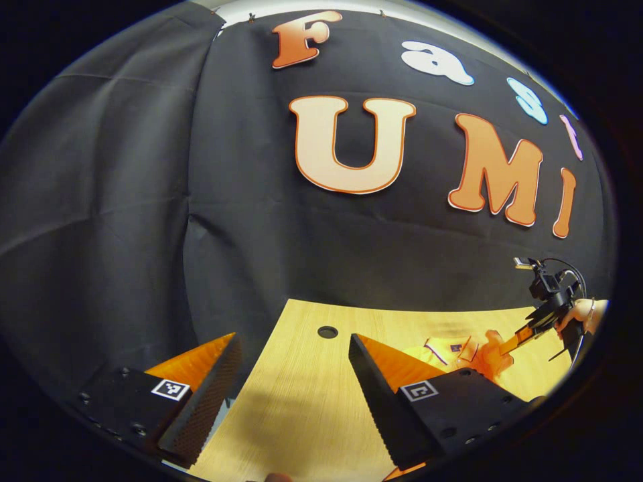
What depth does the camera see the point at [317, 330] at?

21.5 in.

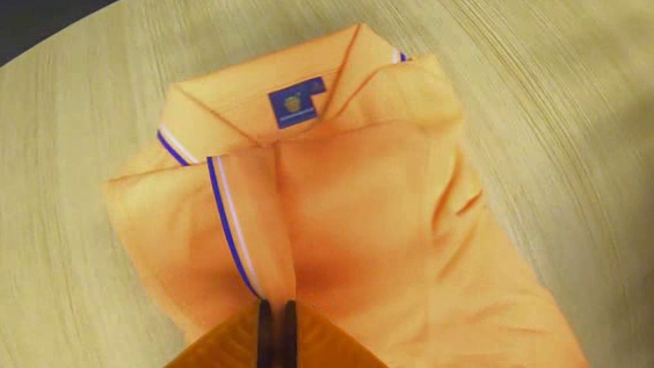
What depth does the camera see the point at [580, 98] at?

9.6 in.

